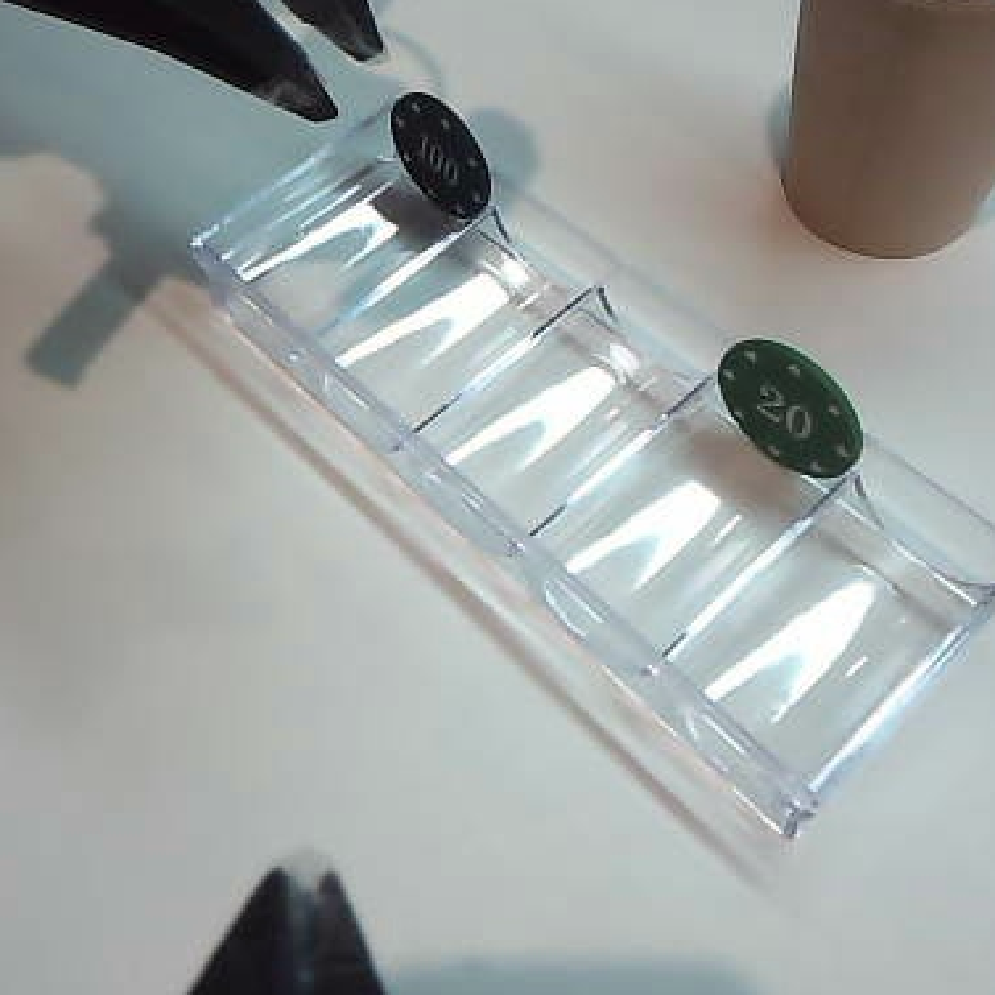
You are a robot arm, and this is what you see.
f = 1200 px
The left-right offset of the green chip with respect to the end effector is 91mm to the right.
Measured along the approach axis, the fingertips are short of the green chip by 178mm.
